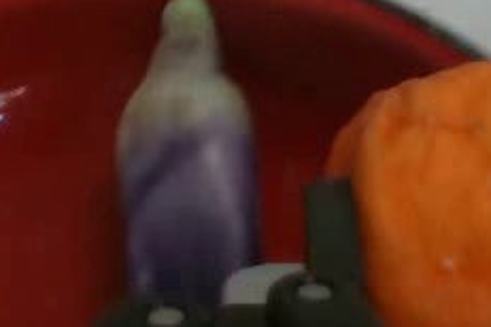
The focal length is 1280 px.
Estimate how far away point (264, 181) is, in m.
0.28
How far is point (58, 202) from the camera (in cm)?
29.7
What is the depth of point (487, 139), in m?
0.17
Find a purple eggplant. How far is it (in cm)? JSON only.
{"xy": [185, 143], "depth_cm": 26.2}
